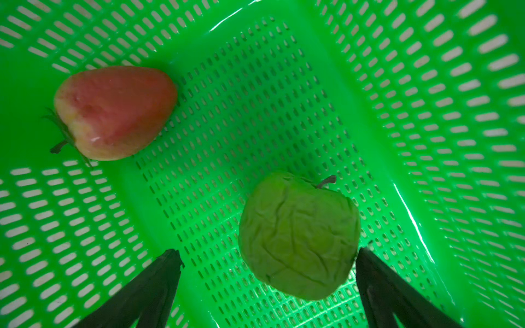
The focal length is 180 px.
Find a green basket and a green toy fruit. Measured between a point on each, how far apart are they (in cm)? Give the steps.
Green basket: at (376, 92), depth ≈ 12.4 cm
Green toy fruit: at (299, 227), depth ≈ 8.5 cm
Offset across the image ≈ 9.2 cm
Depth offset = 12.4 - 8.5 = 3.9 cm
Total distance = √(offset across the image² + depth offset²) = √(9.2² + 3.9²) = 10.0 cm
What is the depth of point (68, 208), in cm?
12.5
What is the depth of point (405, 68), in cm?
9.9
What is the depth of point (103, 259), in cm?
12.9
